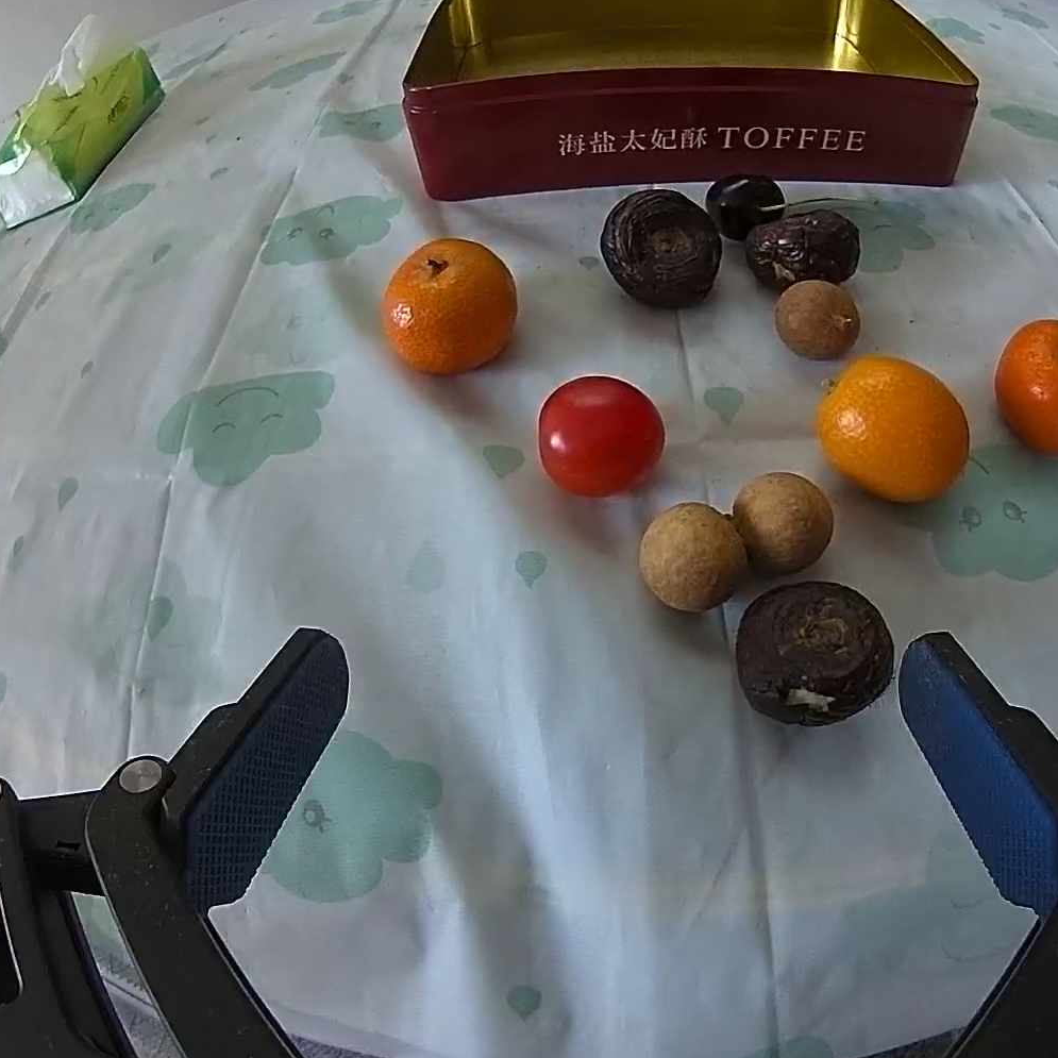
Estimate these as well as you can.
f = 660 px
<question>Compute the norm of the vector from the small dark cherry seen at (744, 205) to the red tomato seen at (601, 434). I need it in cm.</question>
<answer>10.7 cm</answer>
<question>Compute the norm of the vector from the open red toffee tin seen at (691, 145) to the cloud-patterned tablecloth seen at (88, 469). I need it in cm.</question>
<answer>25.8 cm</answer>
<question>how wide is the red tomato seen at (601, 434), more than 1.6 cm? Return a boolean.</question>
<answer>true</answer>
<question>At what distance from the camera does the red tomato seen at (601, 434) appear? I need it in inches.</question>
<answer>6.1 in</answer>
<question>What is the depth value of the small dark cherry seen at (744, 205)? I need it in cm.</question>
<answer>21.0 cm</answer>
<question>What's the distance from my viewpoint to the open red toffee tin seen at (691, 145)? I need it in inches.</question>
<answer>9.1 in</answer>
